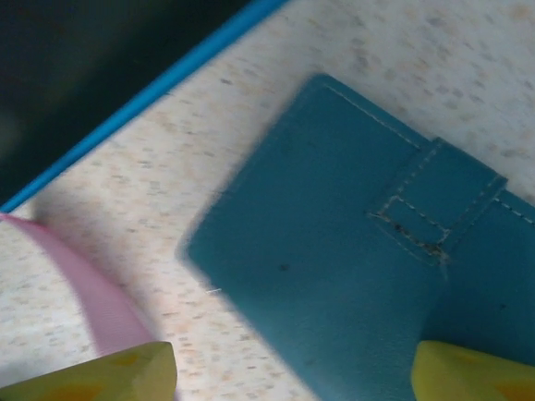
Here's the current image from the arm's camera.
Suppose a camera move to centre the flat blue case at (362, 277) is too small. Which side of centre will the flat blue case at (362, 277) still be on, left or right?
right
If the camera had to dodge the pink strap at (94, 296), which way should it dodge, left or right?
right
